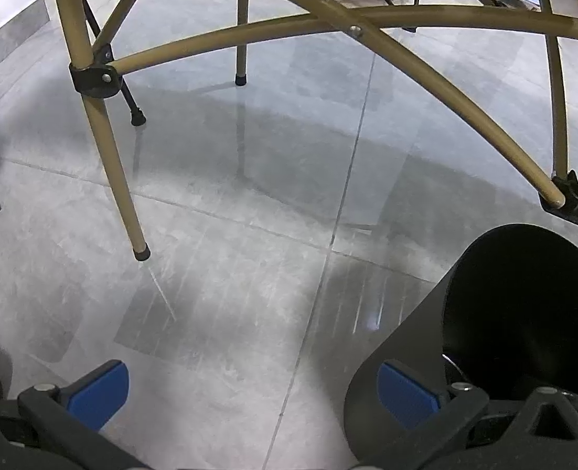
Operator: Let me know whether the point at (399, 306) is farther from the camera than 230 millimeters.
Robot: Yes.
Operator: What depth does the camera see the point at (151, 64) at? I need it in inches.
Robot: 10.2
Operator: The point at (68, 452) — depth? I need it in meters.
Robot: 0.059
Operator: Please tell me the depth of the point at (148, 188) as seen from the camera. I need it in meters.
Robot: 0.592
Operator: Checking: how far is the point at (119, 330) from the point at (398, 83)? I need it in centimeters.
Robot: 75.3
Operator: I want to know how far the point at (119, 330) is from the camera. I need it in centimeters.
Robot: 46.7
